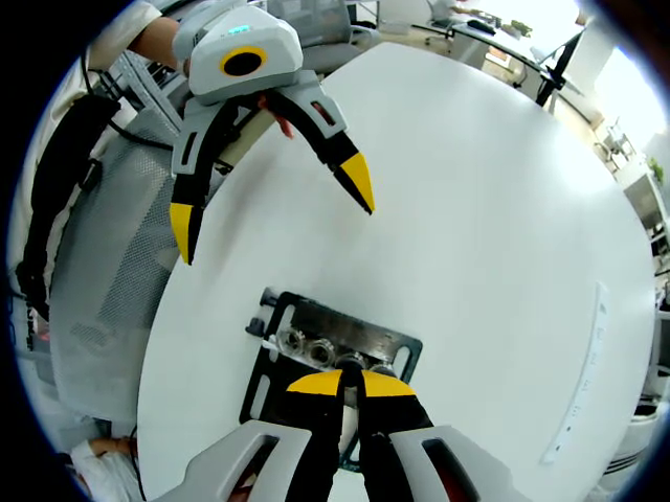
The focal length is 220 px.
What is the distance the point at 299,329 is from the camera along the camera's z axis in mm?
153

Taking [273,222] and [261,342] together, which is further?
[273,222]

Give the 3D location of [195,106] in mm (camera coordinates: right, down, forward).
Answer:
(-104, -110, 96)

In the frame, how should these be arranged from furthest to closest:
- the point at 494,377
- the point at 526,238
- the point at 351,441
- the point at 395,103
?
1. the point at 395,103
2. the point at 526,238
3. the point at 494,377
4. the point at 351,441

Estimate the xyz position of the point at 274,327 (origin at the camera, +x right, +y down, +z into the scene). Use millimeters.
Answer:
(-66, 58, 194)

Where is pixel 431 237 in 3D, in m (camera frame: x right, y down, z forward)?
(0.086, -0.027, 0.210)

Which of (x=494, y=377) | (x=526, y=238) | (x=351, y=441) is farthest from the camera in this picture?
(x=526, y=238)

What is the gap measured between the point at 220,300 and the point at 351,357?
0.15m

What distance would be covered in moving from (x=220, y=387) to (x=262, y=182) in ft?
0.78

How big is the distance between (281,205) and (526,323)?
303mm

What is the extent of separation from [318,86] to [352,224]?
0.13 metres

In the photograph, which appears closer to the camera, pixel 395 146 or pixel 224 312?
pixel 224 312

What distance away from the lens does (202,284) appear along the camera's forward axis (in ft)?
0.69

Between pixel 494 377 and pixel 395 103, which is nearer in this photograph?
pixel 494 377

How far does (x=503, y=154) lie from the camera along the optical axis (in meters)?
0.24

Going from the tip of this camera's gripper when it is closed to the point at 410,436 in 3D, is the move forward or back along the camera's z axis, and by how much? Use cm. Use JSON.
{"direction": "back", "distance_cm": 7.2}

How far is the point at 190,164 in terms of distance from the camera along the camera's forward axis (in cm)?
11.2

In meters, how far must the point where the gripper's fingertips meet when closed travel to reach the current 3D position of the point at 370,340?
0.03

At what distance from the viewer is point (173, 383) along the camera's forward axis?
18.3 centimetres

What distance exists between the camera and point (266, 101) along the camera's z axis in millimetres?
129

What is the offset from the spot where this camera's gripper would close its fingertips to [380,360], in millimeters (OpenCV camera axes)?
(20, 5, 19)

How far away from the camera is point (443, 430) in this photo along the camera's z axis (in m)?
0.05

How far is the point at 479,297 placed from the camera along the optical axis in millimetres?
192

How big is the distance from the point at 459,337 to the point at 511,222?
0.15 metres

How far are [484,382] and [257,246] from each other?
0.27m

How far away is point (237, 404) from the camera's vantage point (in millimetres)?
178

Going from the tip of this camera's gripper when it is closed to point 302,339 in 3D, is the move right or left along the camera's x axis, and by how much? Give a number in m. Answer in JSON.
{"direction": "left", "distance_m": 0.035}
